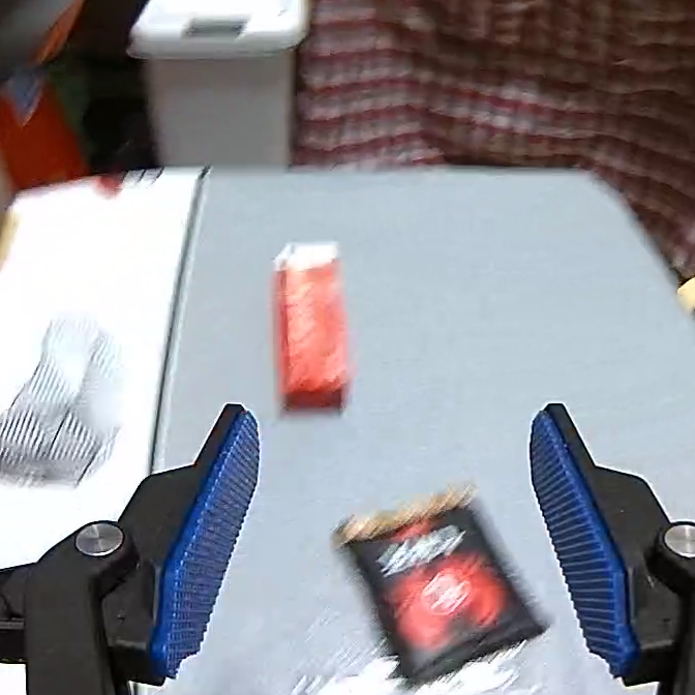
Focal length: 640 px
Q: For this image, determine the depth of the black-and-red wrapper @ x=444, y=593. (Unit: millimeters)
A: 261 millimeters
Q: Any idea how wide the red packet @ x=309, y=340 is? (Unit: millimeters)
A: 41 millimeters
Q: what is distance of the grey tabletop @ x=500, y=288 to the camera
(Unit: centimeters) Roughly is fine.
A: 43 centimeters
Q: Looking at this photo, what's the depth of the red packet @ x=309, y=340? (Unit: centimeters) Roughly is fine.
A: 34 centimeters
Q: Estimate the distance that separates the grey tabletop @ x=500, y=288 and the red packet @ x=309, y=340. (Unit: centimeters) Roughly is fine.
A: 15 centimeters
